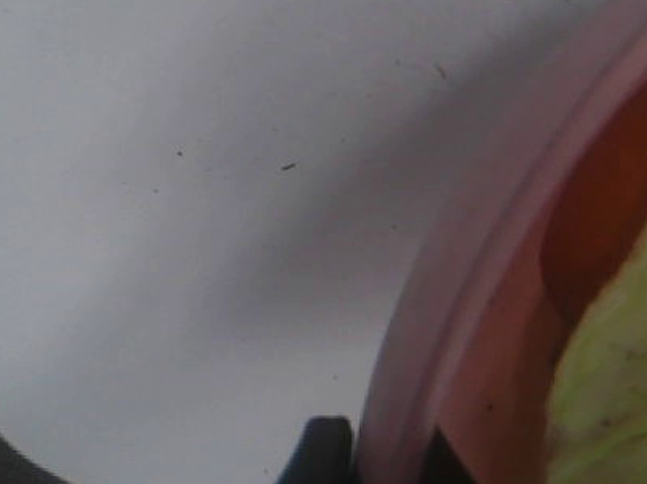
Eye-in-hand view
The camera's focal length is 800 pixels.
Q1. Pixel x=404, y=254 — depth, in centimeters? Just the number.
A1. 24.8

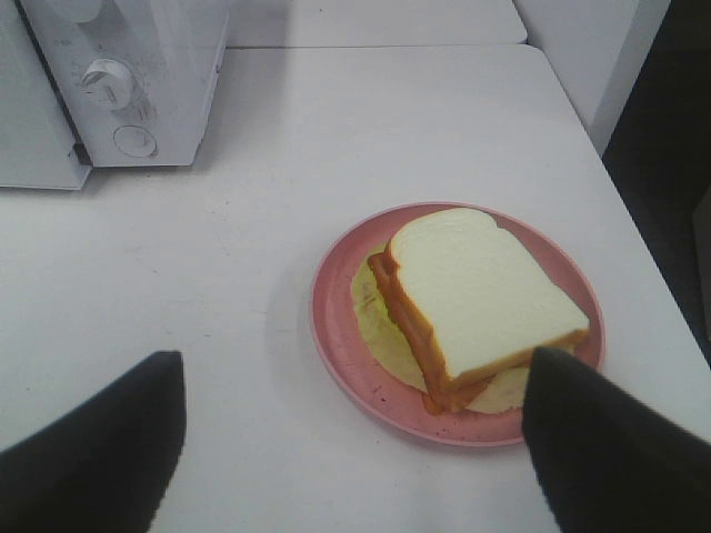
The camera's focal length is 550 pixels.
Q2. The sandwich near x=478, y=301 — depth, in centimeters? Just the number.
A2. 37.5

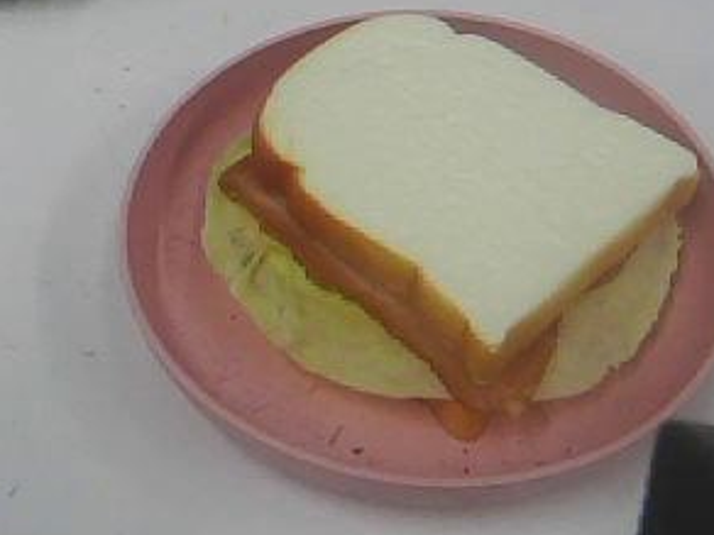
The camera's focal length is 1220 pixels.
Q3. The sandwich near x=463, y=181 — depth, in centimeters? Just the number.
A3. 40.2

